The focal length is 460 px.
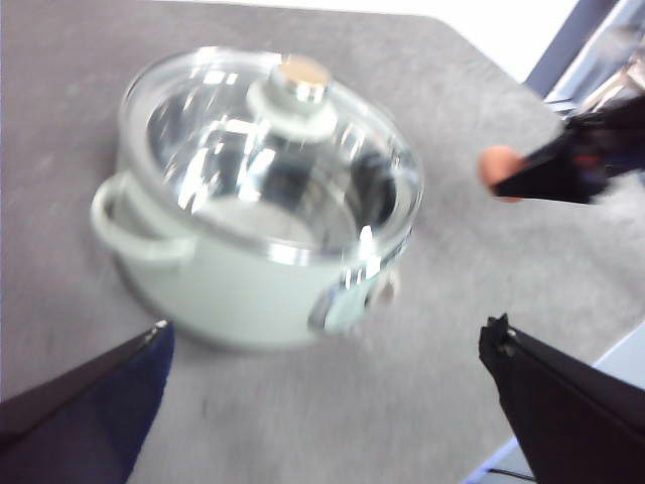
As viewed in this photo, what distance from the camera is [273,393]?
0.373 meters

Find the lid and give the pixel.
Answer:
(273, 151)

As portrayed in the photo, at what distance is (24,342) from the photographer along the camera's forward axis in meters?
0.336

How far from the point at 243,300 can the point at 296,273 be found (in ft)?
0.153

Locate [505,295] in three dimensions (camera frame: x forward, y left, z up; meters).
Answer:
(0.543, -0.207, -0.063)

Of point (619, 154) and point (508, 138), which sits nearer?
point (619, 154)

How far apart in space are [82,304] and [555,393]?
0.366 meters

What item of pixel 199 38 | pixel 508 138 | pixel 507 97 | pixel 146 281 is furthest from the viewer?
pixel 507 97

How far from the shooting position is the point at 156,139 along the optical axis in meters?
0.345

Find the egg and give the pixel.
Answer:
(499, 166)

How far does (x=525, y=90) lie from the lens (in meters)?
0.991

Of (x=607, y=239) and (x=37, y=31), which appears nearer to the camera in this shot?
(x=37, y=31)

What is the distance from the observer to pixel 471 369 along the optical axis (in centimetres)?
45.5

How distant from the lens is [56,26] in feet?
1.960

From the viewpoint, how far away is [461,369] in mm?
451

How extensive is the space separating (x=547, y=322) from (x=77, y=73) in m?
0.631

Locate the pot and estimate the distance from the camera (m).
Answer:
[253,273], 0.297 m

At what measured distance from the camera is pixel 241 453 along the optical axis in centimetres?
33.6

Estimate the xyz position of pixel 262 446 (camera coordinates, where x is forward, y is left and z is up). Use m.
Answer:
(0.344, 0.051, -0.153)

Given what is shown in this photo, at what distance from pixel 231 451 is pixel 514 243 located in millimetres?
453
